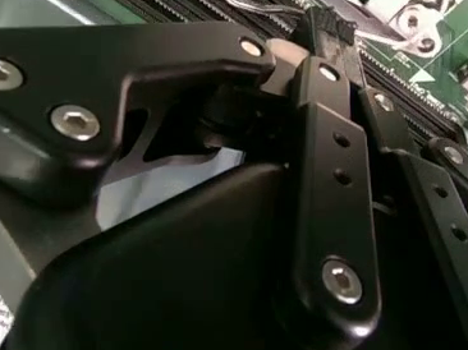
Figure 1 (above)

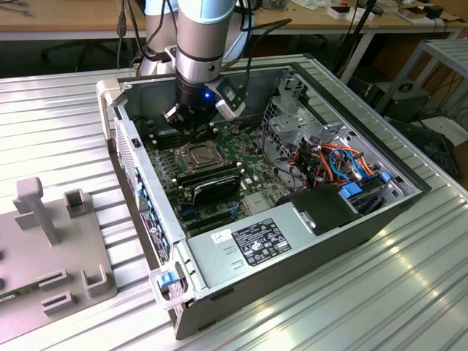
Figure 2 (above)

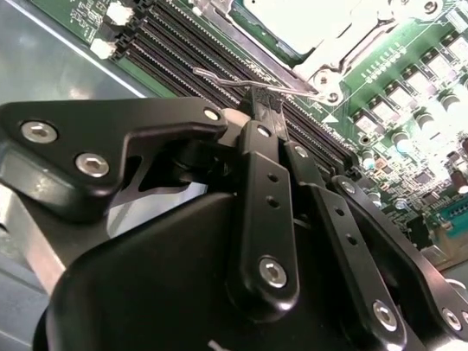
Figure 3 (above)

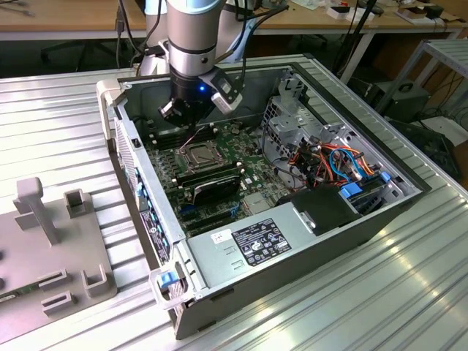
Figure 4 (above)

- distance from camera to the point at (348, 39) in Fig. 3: 15.7 cm
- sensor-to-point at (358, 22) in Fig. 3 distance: 15.2 cm
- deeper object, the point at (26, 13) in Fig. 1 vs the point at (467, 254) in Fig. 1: the point at (26, 13) in Fig. 1
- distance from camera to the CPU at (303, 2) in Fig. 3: 14.9 cm
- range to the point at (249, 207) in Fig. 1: 8.5 cm
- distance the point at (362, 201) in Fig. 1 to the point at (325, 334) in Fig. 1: 2.7 cm
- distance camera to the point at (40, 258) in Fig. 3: 6.9 cm
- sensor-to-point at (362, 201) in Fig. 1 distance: 8.5 cm
